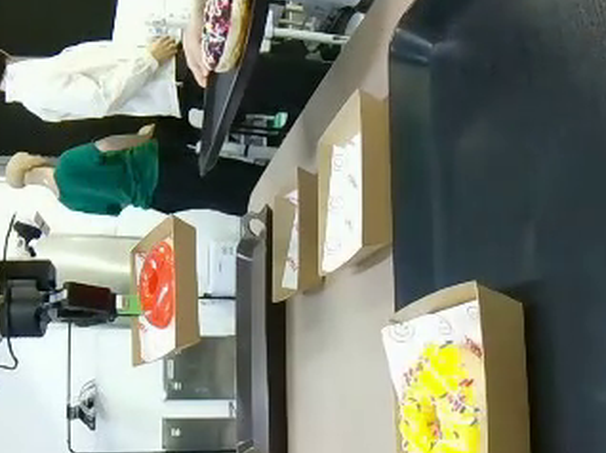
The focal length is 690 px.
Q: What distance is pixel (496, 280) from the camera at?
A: 388 mm
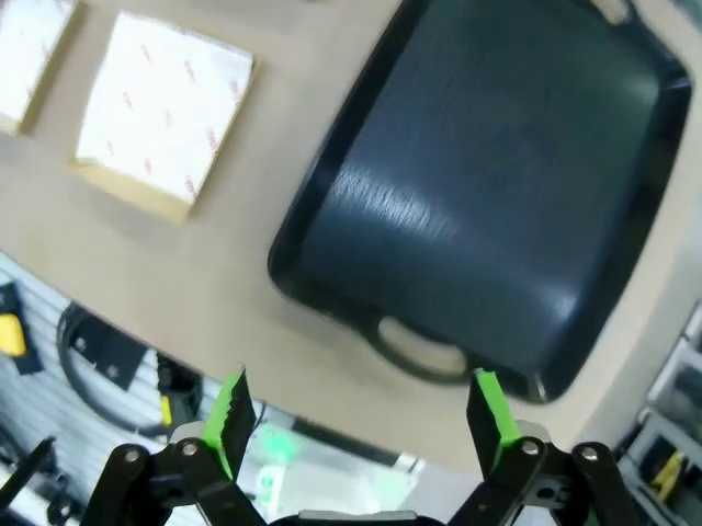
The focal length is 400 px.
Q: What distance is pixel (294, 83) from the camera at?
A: 286 mm
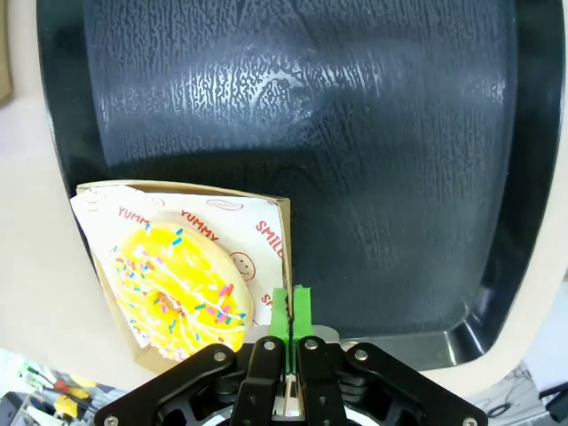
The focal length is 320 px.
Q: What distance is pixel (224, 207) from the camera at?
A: 143 mm
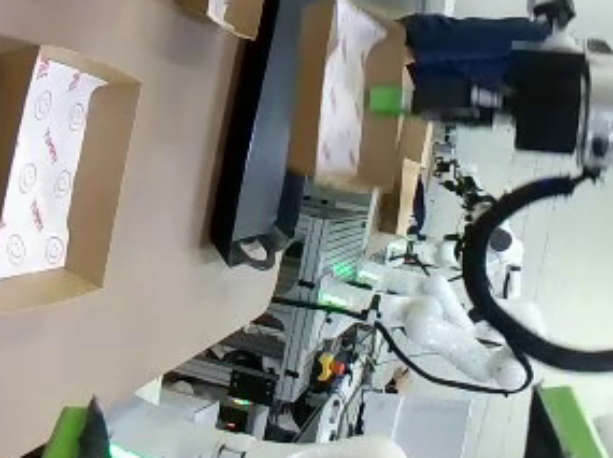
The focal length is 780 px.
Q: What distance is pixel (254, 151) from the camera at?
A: 861 mm
